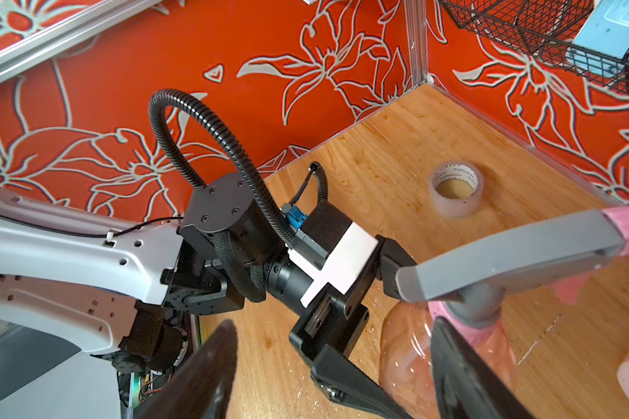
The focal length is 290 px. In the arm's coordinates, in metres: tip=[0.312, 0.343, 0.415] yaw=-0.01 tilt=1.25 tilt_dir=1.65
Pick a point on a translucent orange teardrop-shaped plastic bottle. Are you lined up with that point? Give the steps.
Translucent orange teardrop-shaped plastic bottle: at (406, 379)
Going straight down, the gripper lands at: (388, 403)
Gap right in the picture ≈ 0.014 m
Gap up in the picture ≈ 0.008 m
Picture right, in the arm's axes = (cos(yaw), sin(yaw)) = (cos(-0.01), sin(-0.01)) = (1.000, -0.010)
Picture up, in the arm's axes = (-sin(yaw), cos(yaw)) = (0.010, 1.000)
Move = gap right × picture right + gap up × picture up = 0.014 × (1.000, -0.010) + 0.008 × (0.010, 1.000) = (0.014, 0.008) m
Target = tip + move = (0.312, 0.343) + (0.014, 0.008) = (0.326, 0.351) m
Distance to move = √(0.014² + 0.008²) = 0.016 m
Lined up (within 0.02 m)? 0.016 < 0.02, so yes
